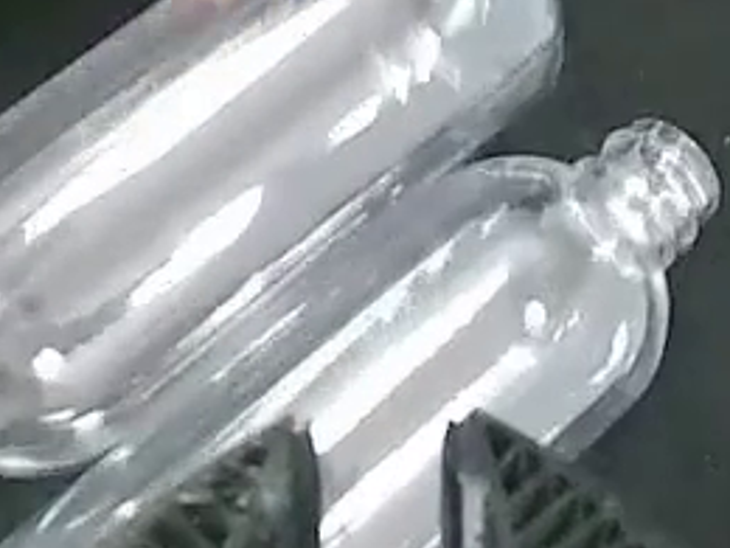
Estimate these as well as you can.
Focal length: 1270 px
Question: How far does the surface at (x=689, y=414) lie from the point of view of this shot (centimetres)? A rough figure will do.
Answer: Somewhere near 21 cm.

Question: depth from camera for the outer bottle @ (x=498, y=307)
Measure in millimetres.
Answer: The depth is 177 mm.

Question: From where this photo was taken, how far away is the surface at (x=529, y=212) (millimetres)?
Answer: Depth: 182 mm.

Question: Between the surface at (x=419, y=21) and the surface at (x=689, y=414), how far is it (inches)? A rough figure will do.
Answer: It comes to 3 in.

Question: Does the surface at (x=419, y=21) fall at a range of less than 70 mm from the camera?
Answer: no

